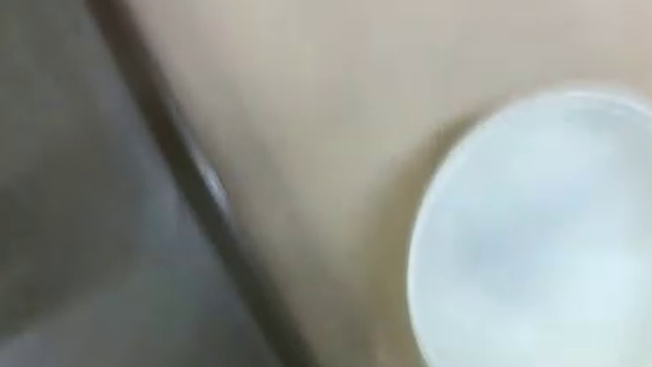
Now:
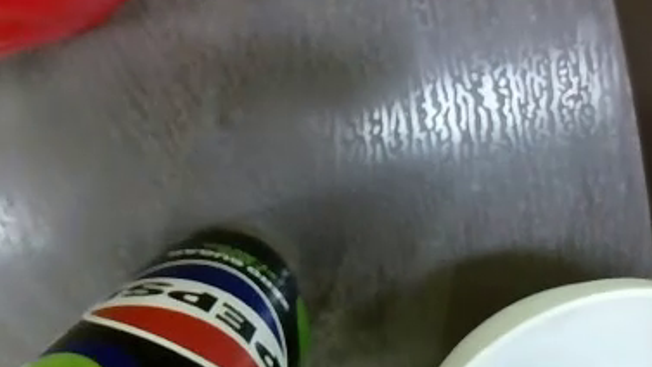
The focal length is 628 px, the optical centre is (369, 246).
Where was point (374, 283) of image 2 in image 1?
out of view
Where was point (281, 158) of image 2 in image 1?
out of view
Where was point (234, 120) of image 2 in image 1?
out of view
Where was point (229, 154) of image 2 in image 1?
out of view
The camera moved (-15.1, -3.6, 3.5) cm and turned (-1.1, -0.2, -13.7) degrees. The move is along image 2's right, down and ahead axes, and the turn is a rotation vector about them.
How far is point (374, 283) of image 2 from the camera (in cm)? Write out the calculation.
In image 1: out of view, so can't triangulate
Depth by eye ≈ 18.6 cm
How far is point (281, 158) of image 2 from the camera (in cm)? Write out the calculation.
In image 1: out of view, so can't triangulate
Depth by eye ≈ 17.6 cm
